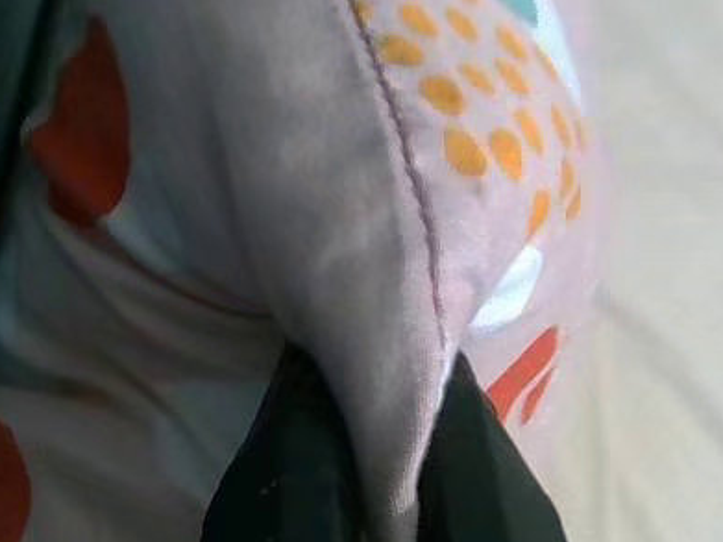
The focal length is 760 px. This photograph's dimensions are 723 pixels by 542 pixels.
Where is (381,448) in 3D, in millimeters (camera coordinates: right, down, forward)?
(2, 16, 69)

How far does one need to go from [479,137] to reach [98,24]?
7.3 cm

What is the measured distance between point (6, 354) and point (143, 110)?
0.197 feet

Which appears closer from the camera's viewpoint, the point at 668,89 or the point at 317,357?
the point at 317,357

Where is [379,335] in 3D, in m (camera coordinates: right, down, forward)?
(0.002, 0.006, 0.072)

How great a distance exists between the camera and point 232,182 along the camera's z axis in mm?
91

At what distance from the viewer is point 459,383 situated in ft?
0.248

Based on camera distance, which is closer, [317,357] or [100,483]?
[317,357]

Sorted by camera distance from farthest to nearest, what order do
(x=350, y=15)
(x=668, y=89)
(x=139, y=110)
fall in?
(x=668, y=89) → (x=139, y=110) → (x=350, y=15)

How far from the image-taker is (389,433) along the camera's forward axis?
0.070m

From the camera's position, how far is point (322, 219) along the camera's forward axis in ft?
0.261

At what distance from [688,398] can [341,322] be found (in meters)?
0.499

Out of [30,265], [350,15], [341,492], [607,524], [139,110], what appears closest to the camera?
[341,492]

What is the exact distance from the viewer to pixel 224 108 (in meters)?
0.094

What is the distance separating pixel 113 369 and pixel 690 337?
0.484 m

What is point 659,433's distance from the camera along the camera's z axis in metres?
0.501

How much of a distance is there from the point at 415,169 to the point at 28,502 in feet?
0.287

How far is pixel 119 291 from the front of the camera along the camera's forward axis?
4.79 inches

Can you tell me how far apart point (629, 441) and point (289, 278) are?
46.0cm

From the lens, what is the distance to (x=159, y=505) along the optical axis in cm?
11.3

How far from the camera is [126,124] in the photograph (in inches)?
4.65

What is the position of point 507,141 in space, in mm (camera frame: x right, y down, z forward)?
(18, -16, 95)

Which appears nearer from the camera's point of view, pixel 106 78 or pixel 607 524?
pixel 106 78
